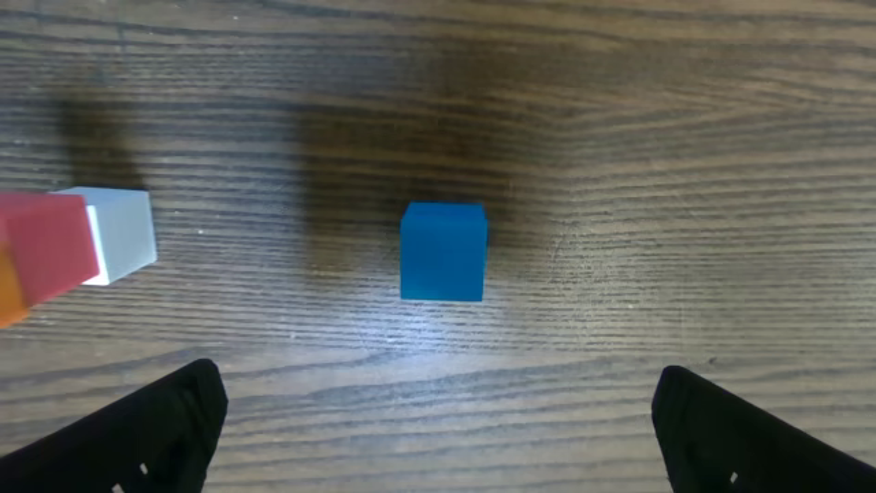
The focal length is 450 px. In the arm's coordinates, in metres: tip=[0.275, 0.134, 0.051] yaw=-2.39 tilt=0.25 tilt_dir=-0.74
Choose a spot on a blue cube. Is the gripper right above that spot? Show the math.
Blue cube: pixel (442, 226)
Going straight down, the gripper lands at: (443, 289)
Error right in the image ≈ 0.000 m
Error up in the image ≈ 0.028 m
Image right, in the arm's axes = (cos(yaw), sin(yaw)) = (cos(-2.39), sin(-2.39)) = (-0.731, -0.683)
Image up, in the arm's axes = (-sin(yaw), cos(yaw)) = (0.683, -0.731)
Move = error right × image right + error up × image up = 0.000 × (-0.731, -0.683) + 0.028 × (0.683, -0.731) = (0.019, -0.020) m
Target = tip + move = (0.275, 0.134) + (0.019, -0.020) = (0.294, 0.114) m
Length of the move = √(0.019² + (-0.020)²) = 0.028 m
Lined up (within 0.02 m)? 0.028 ≥ 0.02, so no
